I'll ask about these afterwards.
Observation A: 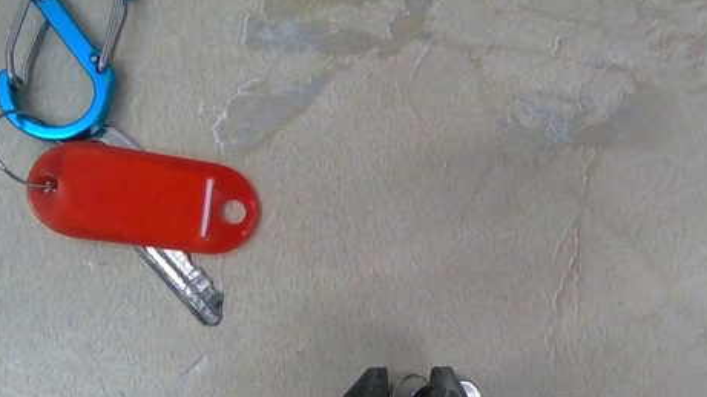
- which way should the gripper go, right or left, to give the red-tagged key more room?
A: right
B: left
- A
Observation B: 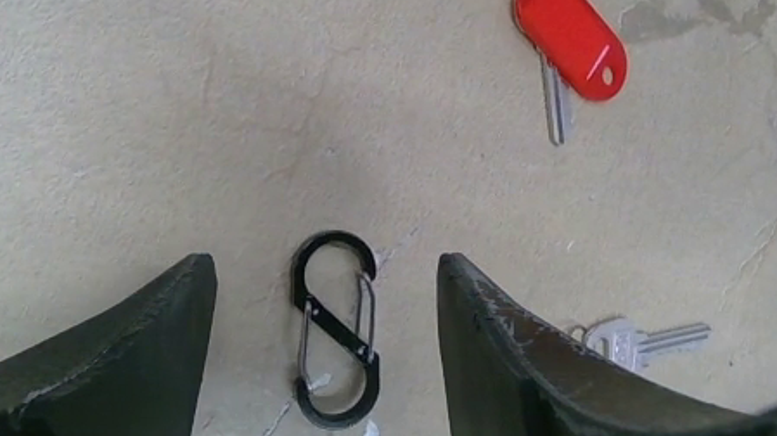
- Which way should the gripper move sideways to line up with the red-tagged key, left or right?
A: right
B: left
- A
